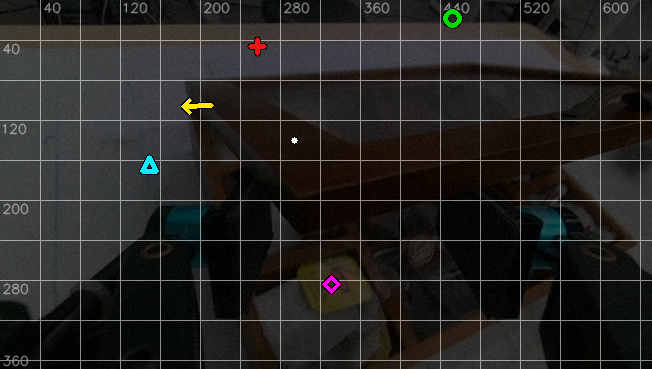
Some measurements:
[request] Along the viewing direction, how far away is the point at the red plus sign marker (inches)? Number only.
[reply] 14.5
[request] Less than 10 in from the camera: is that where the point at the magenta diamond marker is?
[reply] yes
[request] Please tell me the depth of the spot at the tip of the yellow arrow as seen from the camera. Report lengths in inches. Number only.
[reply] 11.3
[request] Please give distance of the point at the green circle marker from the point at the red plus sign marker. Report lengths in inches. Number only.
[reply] 88.9
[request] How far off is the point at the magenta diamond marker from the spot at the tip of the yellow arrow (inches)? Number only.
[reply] 8.3
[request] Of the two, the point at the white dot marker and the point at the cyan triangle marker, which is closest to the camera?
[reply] point at the white dot marker
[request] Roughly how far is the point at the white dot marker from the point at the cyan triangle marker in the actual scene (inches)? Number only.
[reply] 7.7
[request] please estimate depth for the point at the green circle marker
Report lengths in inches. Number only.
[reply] 86.6
